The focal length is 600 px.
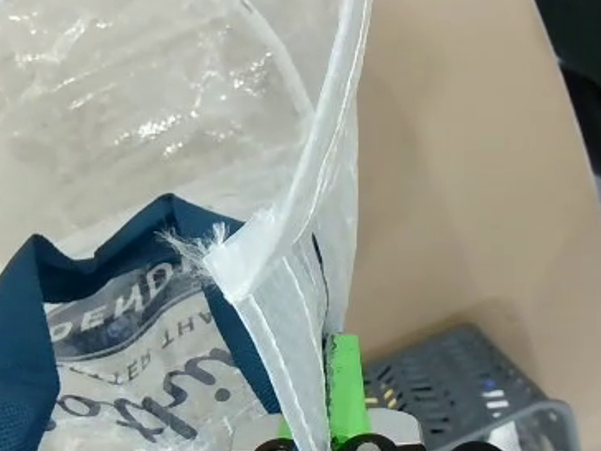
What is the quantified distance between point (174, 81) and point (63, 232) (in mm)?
126

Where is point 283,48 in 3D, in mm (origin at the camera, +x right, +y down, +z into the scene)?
(-10, -112, 369)

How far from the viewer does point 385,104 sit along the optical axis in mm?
385

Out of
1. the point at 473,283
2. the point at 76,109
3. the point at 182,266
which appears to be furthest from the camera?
the point at 473,283

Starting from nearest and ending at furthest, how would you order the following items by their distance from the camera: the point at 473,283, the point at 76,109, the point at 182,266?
1. the point at 182,266
2. the point at 76,109
3. the point at 473,283

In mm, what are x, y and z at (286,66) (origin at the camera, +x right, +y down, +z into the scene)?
(-8, -101, 372)

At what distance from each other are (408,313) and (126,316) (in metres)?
0.25

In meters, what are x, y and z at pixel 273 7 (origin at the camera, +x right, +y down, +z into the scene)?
(-0.016, -0.138, 0.362)

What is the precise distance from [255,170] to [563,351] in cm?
29.5

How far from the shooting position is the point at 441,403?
349mm

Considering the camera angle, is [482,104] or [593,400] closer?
[482,104]

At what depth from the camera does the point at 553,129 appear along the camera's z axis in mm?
403

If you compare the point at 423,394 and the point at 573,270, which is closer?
the point at 423,394

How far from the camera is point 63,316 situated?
9.13 inches

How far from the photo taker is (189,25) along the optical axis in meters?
0.36

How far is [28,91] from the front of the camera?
1.161ft

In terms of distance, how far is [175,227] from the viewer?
0.24 meters

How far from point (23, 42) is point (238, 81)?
0.14 meters

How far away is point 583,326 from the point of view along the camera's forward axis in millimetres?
456

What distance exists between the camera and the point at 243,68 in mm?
370

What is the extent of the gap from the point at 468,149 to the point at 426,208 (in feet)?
0.17

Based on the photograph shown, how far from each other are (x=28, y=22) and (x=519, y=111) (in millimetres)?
333
